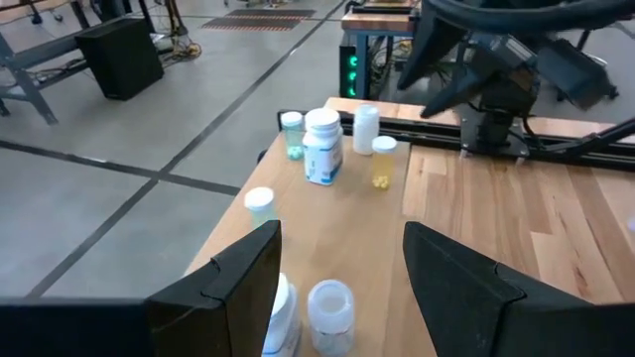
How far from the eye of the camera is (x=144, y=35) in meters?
2.992

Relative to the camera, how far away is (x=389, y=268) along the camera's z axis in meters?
0.304

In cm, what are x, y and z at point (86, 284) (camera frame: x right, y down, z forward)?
(-105.5, 46.7, 144.1)

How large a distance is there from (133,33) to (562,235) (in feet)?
11.385

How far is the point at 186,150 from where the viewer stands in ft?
7.304

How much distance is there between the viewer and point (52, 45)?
277.4 cm

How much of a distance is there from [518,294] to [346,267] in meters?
0.255

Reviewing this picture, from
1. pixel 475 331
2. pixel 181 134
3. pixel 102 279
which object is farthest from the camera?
pixel 181 134

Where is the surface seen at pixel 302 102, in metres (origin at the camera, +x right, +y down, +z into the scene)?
(-0.143, -0.649, 2.656)

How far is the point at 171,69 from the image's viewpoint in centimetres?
341.7

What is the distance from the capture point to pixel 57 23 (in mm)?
3217

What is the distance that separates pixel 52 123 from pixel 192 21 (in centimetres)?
284.9

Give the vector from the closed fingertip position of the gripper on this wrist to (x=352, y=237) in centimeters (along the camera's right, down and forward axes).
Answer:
(2.5, 4.0, 22.6)

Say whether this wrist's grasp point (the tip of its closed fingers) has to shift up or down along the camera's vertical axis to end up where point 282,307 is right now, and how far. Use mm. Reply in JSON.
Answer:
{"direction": "down", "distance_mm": 58}

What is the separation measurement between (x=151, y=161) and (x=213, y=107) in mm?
758

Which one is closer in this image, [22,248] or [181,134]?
[22,248]

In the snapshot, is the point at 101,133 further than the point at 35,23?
No

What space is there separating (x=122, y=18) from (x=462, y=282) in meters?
3.915

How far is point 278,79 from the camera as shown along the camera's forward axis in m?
3.050

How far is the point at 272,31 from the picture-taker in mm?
4250

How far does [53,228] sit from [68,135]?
1.107 m

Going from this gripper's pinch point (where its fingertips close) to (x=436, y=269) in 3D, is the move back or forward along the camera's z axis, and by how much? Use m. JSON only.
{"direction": "back", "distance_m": 0.027}

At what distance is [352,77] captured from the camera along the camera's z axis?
2266 mm

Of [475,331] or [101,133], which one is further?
[101,133]

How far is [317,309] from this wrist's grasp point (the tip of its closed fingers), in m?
0.126

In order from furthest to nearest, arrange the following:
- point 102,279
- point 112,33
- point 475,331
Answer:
point 112,33 → point 102,279 → point 475,331

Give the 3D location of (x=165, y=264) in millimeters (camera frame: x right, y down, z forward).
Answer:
(-724, 390, 1500)
